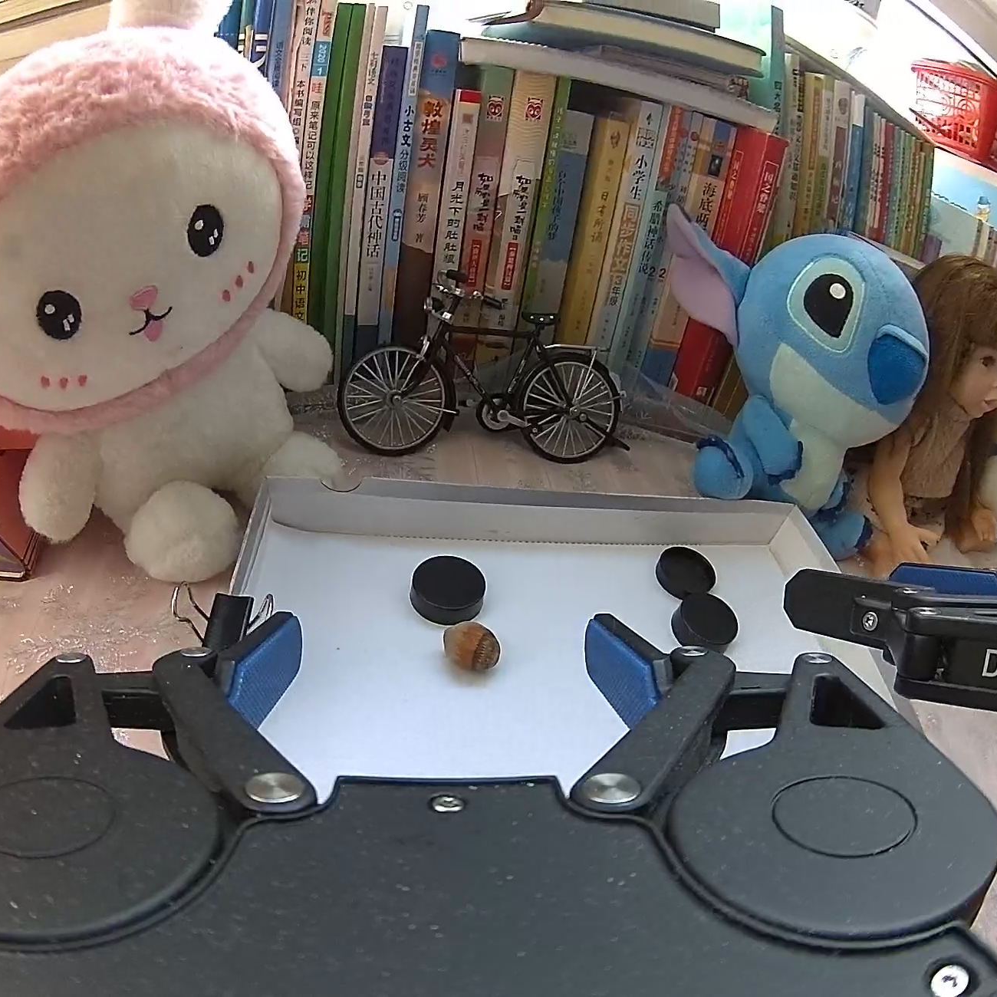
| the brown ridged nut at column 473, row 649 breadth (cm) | 2 |
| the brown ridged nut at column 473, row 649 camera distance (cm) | 22 |
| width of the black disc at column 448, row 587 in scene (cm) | 3 |
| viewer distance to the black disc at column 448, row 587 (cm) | 25 |
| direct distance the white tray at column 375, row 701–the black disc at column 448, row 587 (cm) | 6 |
